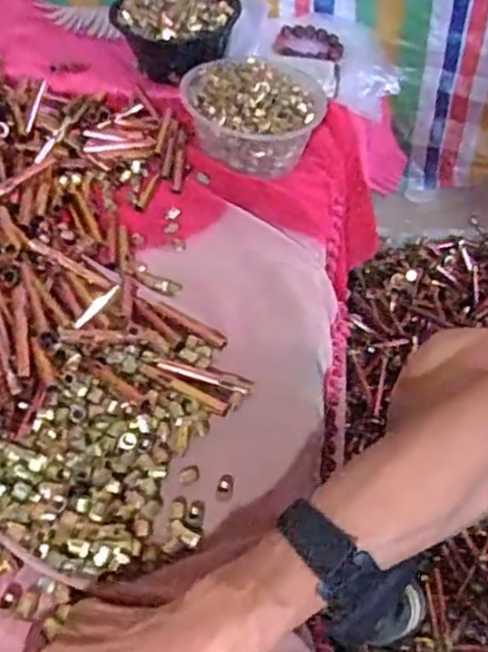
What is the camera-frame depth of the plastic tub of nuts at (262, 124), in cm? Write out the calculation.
Edges: (180, 98), (328, 98)
Actual size across the line of sight: about 17.2 cm
Size in pixels = 328 - 180 = 148 px
Focal length: about 710 px
Distance = focal length * actual size / size in pixels = 710 * 17.2 / 148 = 82.5 cm
